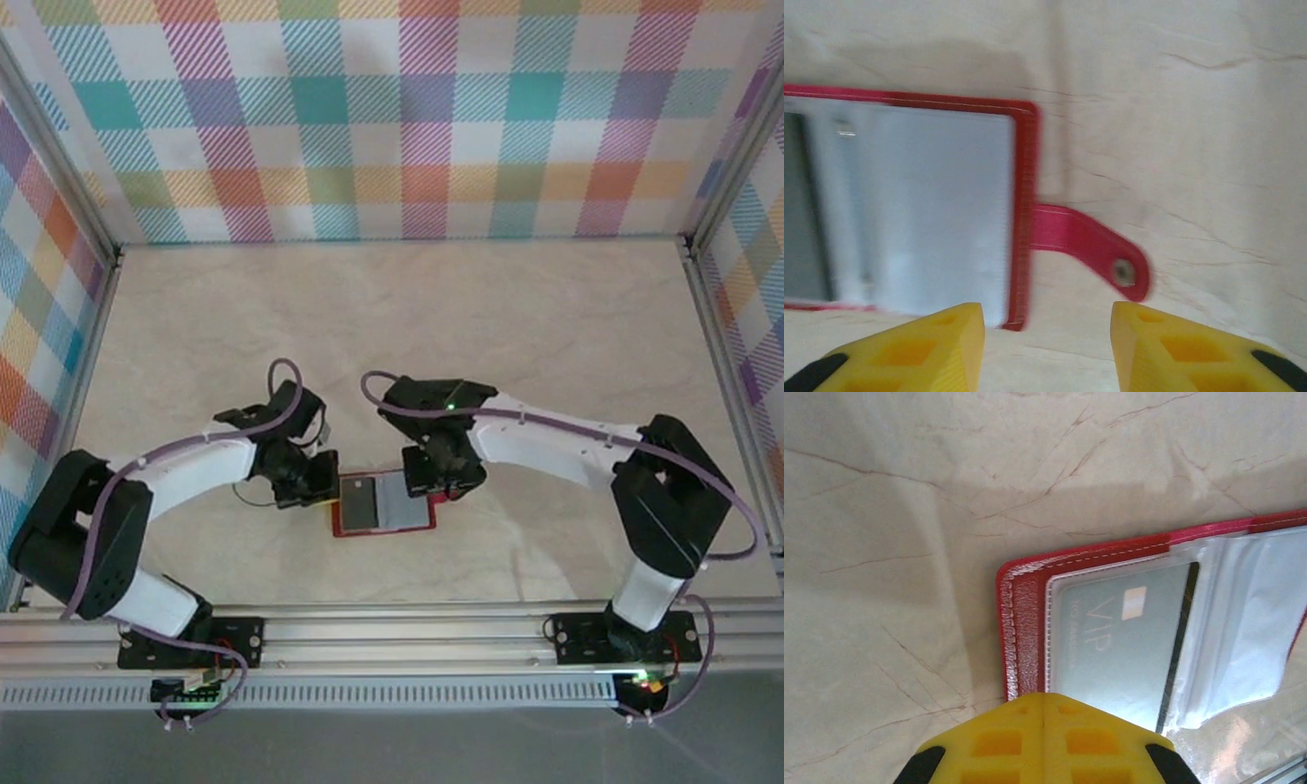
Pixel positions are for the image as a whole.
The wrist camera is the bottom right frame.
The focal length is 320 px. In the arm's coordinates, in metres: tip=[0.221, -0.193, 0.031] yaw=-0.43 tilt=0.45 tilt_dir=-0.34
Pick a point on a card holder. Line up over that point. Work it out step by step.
Card holder: pixel (1022, 637)
Where the gripper would land: (1027, 684)
Offset right in the picture ~ -0.001 m
Offset up in the picture ~ 0.018 m
Picture right, in the arm's axes = (cos(yaw), sin(yaw)) = (cos(-0.43), sin(-0.43)) = (0.909, -0.417)
Picture up, in the arm's axes = (-sin(yaw), cos(yaw)) = (0.417, 0.909)
Move = offset right * picture right + offset up * picture up = -0.001 * (0.909, -0.417) + 0.018 * (0.417, 0.909) = (0.007, 0.017) m
New position = tip + move = (0.221, -0.193) + (0.007, 0.017) = (0.228, -0.176) m
Distance to move = sqrt(0.007**2 + 0.017**2) = 0.018 m
Lined up already (within 0.02 m)? 0.018 < 0.02, so yes
